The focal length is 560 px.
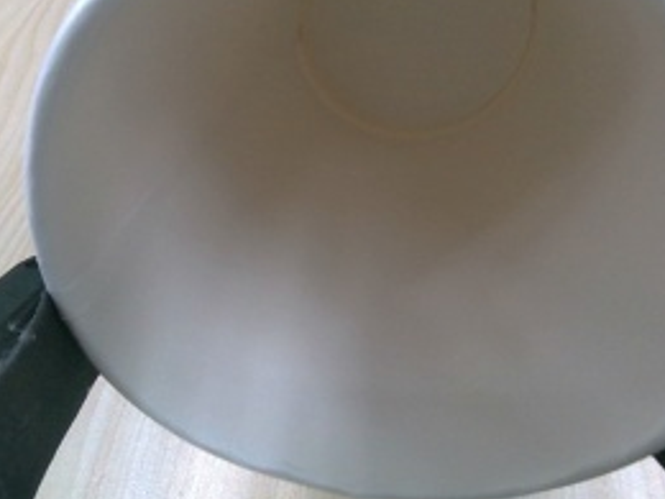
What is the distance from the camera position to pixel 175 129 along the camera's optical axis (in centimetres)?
8.3

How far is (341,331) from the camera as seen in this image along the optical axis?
0.316 feet

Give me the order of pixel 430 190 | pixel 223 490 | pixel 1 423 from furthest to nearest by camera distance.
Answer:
pixel 223 490, pixel 430 190, pixel 1 423

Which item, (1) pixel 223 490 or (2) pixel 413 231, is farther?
(1) pixel 223 490

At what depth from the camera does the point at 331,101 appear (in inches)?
4.27

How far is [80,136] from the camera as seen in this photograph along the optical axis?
0.221ft

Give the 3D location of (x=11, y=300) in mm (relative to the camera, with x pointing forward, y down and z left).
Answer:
(71, 7, 43)

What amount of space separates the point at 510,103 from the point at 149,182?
6.3 centimetres

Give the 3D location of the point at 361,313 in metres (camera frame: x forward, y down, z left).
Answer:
(0.098, 0.011, -0.005)

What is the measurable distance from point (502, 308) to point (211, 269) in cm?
4.8

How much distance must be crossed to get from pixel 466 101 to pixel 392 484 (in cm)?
6.7

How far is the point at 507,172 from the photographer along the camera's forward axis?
99 millimetres

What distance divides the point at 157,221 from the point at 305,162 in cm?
3.3

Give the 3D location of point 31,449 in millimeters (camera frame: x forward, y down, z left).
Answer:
(71, 27, 40)

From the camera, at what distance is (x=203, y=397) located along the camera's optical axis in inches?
3.35

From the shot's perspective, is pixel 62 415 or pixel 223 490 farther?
pixel 223 490

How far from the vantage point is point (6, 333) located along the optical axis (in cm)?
6.6

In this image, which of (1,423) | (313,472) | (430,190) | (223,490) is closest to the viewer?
(1,423)

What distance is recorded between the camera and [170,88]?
7.7cm

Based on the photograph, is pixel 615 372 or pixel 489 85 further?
pixel 489 85

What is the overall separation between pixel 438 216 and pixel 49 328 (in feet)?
0.22

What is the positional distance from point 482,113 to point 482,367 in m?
0.05

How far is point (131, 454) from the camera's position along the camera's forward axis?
0.20 m
